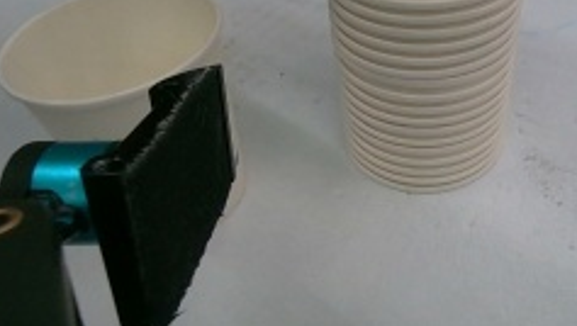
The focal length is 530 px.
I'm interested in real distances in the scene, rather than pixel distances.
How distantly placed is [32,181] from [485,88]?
14.9 centimetres

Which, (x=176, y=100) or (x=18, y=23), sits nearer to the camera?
(x=176, y=100)

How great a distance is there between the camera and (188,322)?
0.641 ft

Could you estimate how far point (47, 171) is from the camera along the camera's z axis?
0.289ft

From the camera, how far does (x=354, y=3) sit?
17.0cm

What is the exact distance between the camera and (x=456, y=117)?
18.8 centimetres

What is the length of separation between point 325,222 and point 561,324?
0.093m

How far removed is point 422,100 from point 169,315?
0.410 feet

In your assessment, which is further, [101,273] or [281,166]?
[281,166]

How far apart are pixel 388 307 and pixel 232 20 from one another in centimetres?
21.6

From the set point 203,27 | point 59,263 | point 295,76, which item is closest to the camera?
point 59,263

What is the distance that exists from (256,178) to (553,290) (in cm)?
12.8

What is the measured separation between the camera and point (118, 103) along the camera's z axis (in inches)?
6.35

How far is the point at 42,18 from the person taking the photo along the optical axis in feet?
0.656

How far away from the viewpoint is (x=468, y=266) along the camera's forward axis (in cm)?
18.8

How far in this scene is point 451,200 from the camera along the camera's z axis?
210mm

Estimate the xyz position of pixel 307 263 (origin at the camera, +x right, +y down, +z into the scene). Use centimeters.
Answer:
(0.8, 3.8, 20.2)

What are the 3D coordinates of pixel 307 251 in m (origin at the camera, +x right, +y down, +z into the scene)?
(0.008, 0.034, 0.206)

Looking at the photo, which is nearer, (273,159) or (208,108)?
(208,108)

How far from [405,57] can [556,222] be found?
9.0cm

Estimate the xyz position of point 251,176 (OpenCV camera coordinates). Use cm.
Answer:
(-1.5, 0.6, 23.8)

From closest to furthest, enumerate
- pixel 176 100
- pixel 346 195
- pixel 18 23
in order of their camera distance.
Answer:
pixel 176 100, pixel 346 195, pixel 18 23

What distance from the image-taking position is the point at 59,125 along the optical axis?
16.9 centimetres
